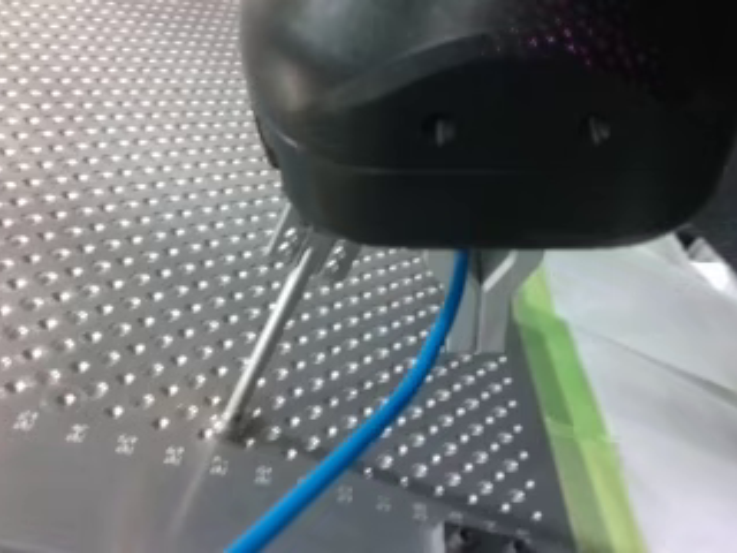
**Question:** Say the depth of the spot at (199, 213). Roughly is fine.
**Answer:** Around 0.45 meters

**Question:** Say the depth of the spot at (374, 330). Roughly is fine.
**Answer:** Around 0.43 meters

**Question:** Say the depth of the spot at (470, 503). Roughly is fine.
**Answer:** Around 0.36 meters

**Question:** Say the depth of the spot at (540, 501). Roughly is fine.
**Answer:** Around 0.38 meters

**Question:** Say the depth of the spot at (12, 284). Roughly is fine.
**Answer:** Around 0.35 meters

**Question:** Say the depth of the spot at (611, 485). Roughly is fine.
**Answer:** Around 0.42 meters

